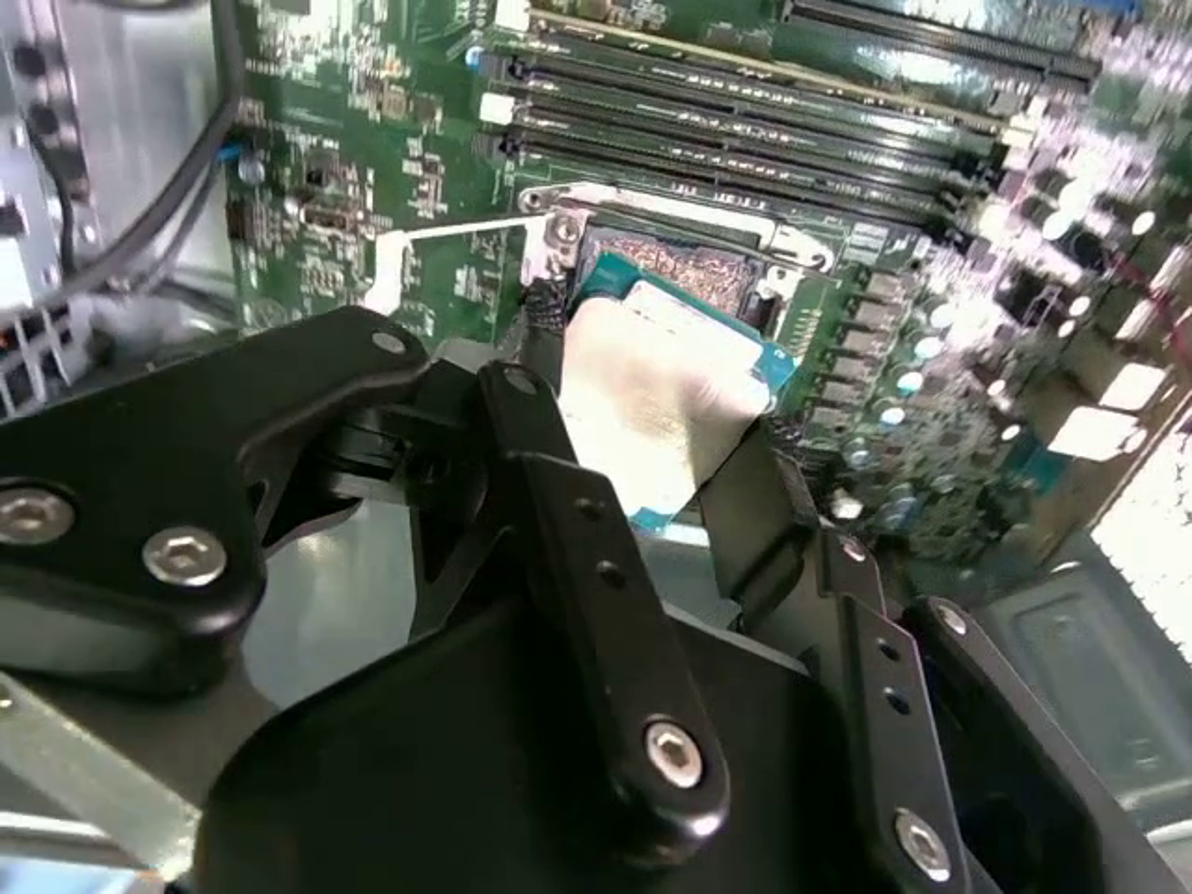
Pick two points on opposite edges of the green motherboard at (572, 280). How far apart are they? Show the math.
Real size ~ 30.3 cm
Edge pixels: (237, 280), (1178, 280)
Apparent size = 1178 - 237 = 941 px
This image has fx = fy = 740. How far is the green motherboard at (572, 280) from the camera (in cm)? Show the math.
Distance = focal length * real size / apparent size = 740 * 30.3 / 941 = 23.8 cm
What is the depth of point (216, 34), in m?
0.20
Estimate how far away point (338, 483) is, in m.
0.10
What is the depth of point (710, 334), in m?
0.14
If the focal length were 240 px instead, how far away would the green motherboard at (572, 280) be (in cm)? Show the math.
Distance = focal length * real size / apparent size = 240 * 30.3 / 941 = 7.7 cm
